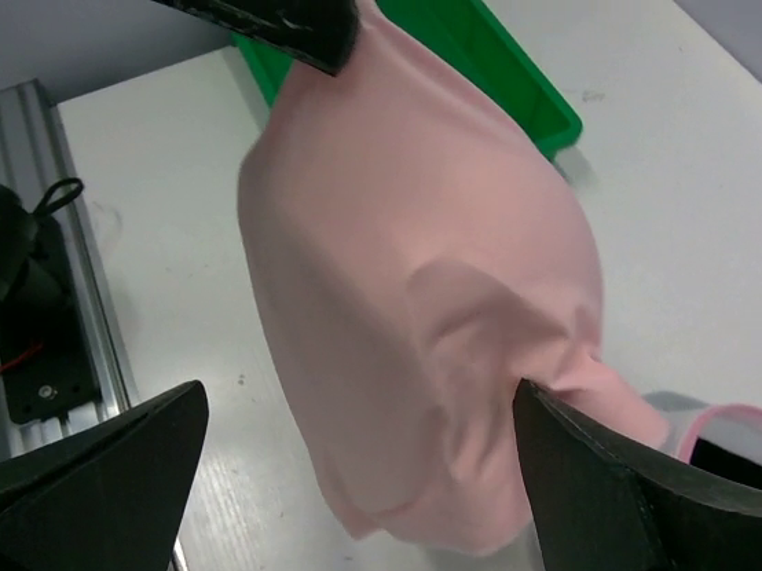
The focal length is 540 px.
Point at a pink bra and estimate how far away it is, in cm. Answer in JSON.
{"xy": [425, 268], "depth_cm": 13.4}
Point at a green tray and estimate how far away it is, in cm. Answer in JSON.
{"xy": [462, 30], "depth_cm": 57.9}
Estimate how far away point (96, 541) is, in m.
0.093
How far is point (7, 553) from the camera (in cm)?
7.1
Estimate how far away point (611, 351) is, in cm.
45.1
